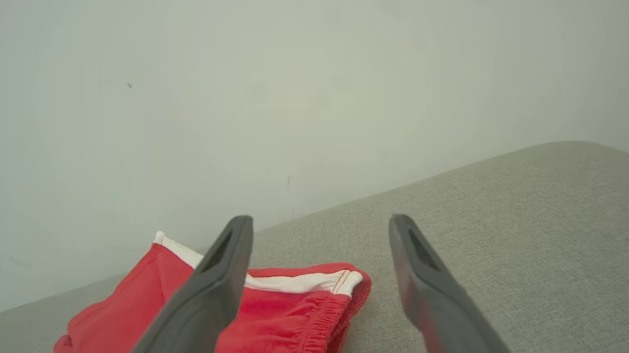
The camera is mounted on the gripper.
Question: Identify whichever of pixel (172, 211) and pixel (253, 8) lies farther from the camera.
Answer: pixel (172, 211)

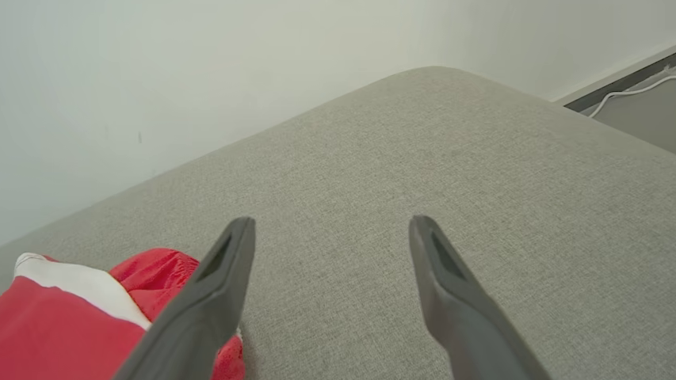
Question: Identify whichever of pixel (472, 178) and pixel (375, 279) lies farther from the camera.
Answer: pixel (472, 178)

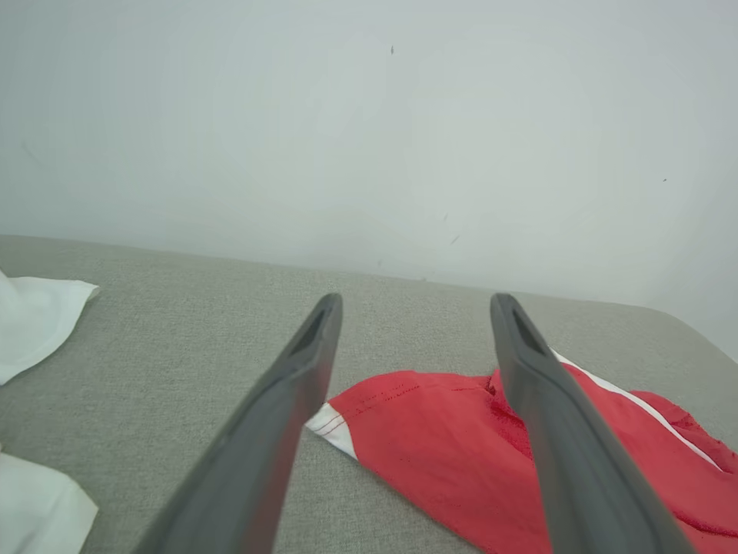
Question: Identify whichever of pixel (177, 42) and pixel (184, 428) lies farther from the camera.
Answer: pixel (177, 42)

